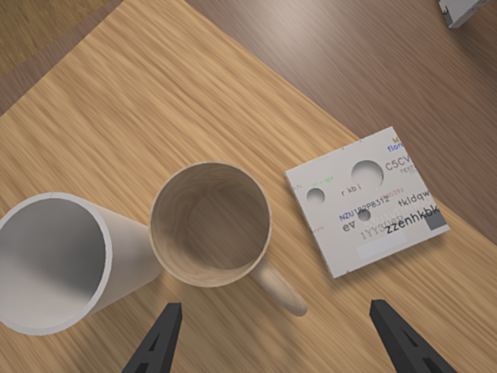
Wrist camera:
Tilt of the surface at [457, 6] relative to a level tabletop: 73 degrees
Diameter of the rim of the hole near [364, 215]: 1 centimetre
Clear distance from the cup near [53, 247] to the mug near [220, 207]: 1 centimetre
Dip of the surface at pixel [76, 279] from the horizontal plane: 84 degrees
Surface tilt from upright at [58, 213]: 6 degrees
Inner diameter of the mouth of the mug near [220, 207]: 7 centimetres
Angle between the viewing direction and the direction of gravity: 13 degrees
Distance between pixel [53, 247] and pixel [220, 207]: 11 centimetres
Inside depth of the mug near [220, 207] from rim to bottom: 6 centimetres
